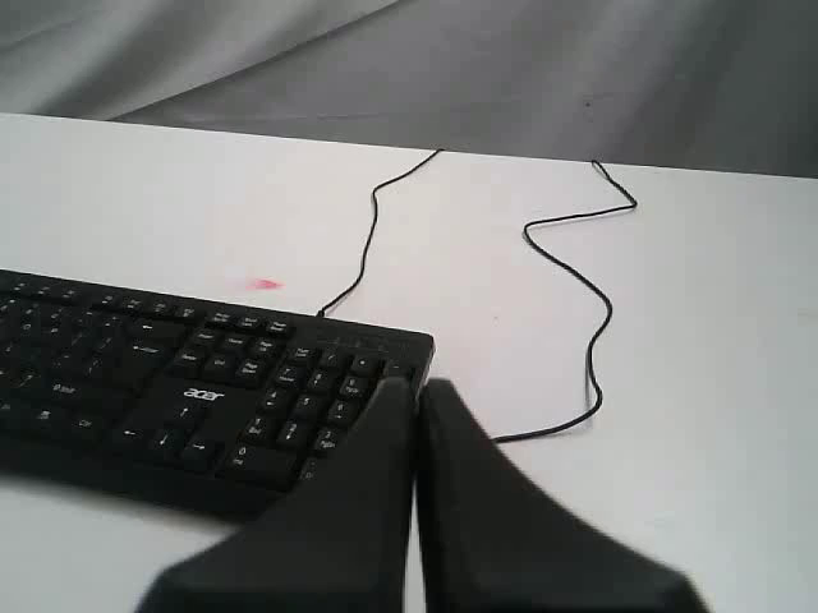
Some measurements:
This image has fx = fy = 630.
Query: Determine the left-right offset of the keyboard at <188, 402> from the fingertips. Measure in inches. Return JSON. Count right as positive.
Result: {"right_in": -4.4}
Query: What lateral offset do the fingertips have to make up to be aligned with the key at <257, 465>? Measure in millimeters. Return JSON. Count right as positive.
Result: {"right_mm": -70}
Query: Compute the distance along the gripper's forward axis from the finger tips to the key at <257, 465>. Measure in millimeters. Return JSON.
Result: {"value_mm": 147}
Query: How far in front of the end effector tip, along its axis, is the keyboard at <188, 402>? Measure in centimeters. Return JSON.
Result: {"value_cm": 18.4}
